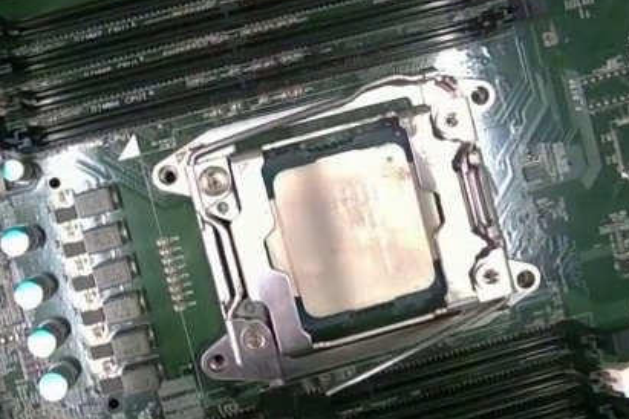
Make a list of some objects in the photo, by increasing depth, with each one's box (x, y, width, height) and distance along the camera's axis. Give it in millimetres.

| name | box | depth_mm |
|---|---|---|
| cylindrical capacitor | [0, 225, 44, 33] | 167 |
| cylindrical capacitor | [0, 158, 40, 27] | 167 |
| cylindrical capacitor | [14, 274, 44, 36] | 168 |
| cylindrical capacitor | [26, 318, 43, 41] | 168 |
| cylindrical capacitor | [37, 359, 43, 43] | 168 |
| silver CPU processor | [153, 73, 387, 309] | 171 |
| black memory slot | [23, 15, 476, 132] | 175 |

